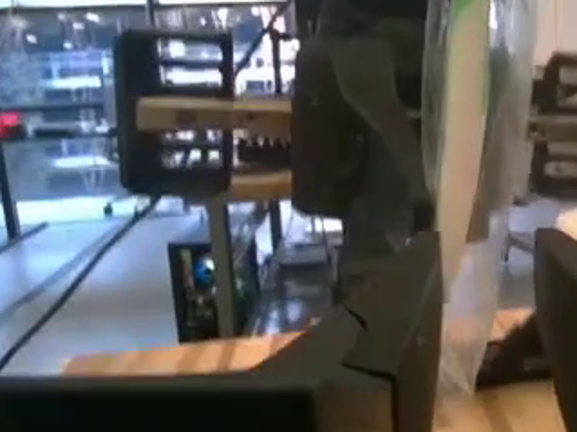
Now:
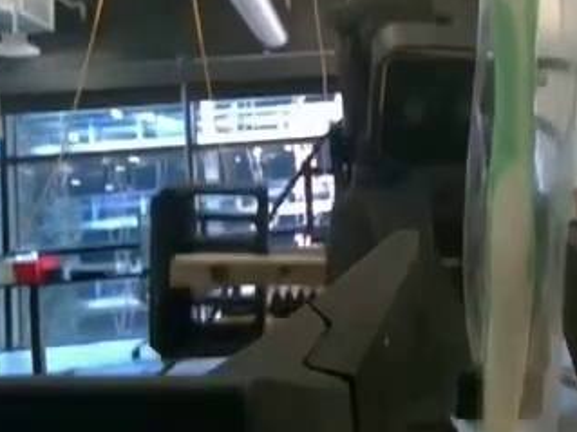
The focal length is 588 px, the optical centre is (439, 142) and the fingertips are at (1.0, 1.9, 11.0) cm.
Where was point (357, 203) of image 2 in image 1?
[321, 54]
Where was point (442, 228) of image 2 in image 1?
[404, 82]
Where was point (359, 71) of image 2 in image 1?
out of view
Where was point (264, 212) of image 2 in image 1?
[229, 62]
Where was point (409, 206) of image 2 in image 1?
[372, 58]
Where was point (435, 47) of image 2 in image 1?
out of view
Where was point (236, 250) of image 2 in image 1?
[201, 95]
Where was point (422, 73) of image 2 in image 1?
out of view
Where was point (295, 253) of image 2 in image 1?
[260, 102]
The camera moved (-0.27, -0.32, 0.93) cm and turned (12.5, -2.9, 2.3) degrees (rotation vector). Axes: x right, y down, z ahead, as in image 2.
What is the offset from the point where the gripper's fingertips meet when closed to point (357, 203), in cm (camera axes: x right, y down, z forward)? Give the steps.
In image 1: (321, 54)
Lens distortion: small, but the shift is too small to rely on once the turn is undone
Estimated depth ~ 17.7 cm
Right of the camera = (x - centre x) * depth / focal length = (357 - 439) * 17.7 / 588 = -2.5 cm
Down from the camera = (y - centre y) * depth / focal length = (203 - 142) * 17.7 / 588 = 1.8 cm
From the fingertips = (right, down, depth) - fingertips = (-2.5, 1.8, 17.7) - (1.0, 1.9, 11.0) = (-3.5, -0.1, 6.7) cm
Between the fingers? no
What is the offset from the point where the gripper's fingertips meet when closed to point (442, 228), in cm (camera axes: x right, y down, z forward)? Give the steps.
In image 1: (404, 82)
Lens distortion: small, but the shift is too small to rely on once the turn is undone
Estimated depth ~ 19.7 cm
Right of the camera = (x - centre x) * depth / focal length = (442 - 439) * 19.7 / 588 = 0.1 cm
Down from the camera = (y - centre y) * depth / focal length = (228 - 142) * 19.7 / 588 = 2.9 cm
From the fingertips = (right, down, depth) - fingertips = (0.1, 2.9, 19.7) - (1.0, 1.9, 11.0) = (-0.9, 1.0, 8.7) cm
Between the fingers? no
